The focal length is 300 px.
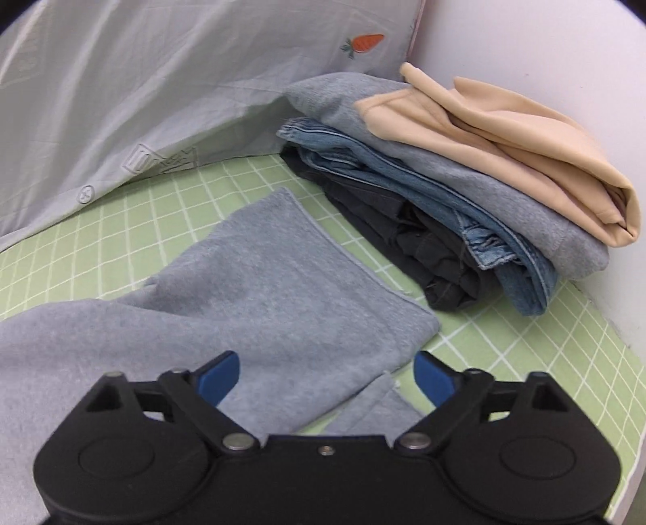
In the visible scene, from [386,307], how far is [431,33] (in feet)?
1.53

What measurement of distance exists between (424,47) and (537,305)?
0.46m

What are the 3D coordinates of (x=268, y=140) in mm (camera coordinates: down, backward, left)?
(-213, -415, 93)

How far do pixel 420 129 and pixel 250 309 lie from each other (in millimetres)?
201

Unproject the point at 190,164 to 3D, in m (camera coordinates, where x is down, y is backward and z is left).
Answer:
(-0.169, -0.384, 0.203)

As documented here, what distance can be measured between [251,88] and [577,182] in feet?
1.24

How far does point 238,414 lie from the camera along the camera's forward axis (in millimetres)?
176

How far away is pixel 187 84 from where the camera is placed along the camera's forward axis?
285mm

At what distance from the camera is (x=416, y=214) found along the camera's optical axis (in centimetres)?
27.2

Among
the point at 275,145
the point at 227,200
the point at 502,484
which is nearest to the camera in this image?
the point at 502,484

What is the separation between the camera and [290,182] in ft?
1.25

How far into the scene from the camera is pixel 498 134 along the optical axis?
18.7 centimetres

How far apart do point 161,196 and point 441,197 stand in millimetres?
332

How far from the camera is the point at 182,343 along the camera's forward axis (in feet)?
0.64

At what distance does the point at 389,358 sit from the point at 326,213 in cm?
19.2

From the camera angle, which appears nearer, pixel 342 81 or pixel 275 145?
pixel 342 81

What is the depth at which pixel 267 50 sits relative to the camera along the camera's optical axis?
0.970ft

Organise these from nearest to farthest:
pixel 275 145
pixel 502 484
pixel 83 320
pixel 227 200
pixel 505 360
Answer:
pixel 502 484 < pixel 83 320 < pixel 505 360 < pixel 227 200 < pixel 275 145

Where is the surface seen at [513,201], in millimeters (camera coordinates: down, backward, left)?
(-59, -189, -136)

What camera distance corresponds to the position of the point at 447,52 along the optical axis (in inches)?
14.03

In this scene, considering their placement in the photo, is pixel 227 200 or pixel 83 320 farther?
pixel 227 200

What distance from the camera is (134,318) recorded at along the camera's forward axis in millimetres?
192
